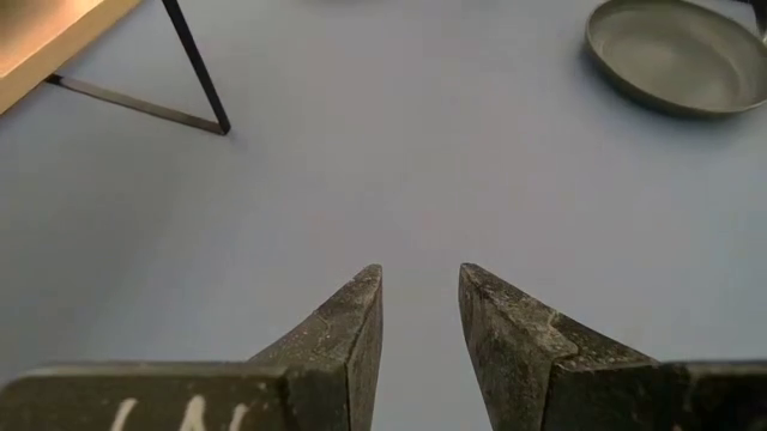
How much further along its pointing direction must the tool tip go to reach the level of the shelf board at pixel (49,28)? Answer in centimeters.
11.5

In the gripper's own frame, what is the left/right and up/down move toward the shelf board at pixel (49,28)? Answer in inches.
7.0 left / 3.1 up

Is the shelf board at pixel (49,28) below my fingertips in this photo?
no

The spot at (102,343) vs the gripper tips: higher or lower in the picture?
lower

